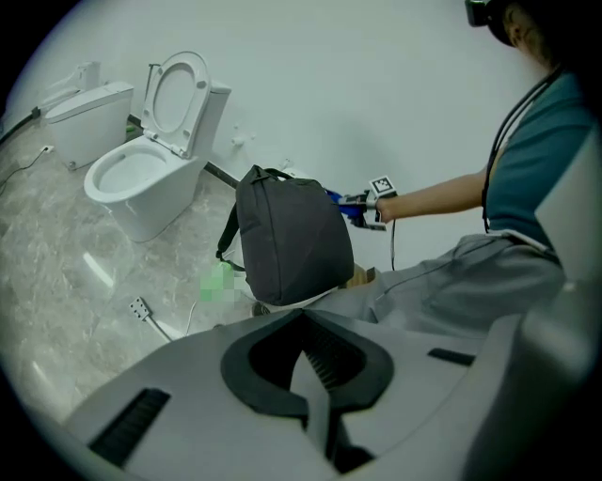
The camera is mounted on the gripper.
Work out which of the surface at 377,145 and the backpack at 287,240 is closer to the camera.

the backpack at 287,240

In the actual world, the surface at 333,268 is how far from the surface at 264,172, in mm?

approximately 322 millimetres

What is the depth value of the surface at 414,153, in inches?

approximately 24 inches

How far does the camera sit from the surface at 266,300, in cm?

approximately 29 centimetres

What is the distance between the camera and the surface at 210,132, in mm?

approximately 494 millimetres

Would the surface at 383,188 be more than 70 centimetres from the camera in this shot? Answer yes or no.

no

